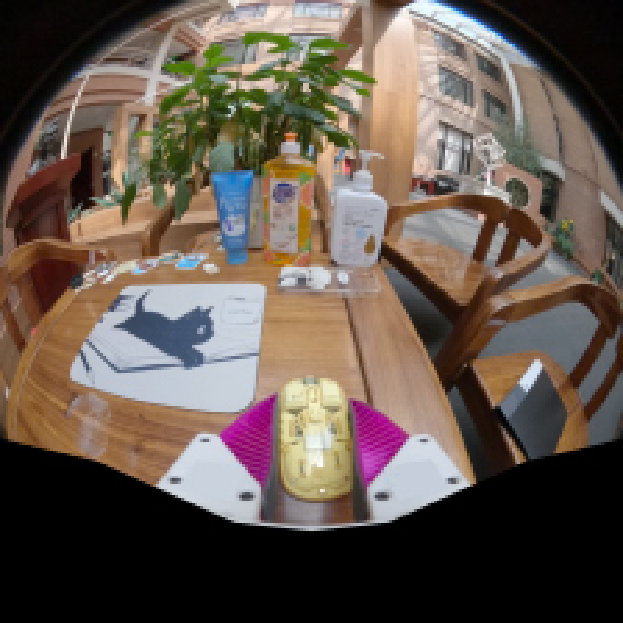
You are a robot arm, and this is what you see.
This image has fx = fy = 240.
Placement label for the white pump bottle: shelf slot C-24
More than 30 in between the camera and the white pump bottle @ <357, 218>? no
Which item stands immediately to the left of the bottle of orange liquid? The blue tube
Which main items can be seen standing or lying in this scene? Bottles, a blue tube, a mat, a yellow mouse, chairs and plants
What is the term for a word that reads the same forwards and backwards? A word that reads the same in both directions is called a palindrome.
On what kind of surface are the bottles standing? A wooden table
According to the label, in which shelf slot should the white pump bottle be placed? Shelf slot C-24
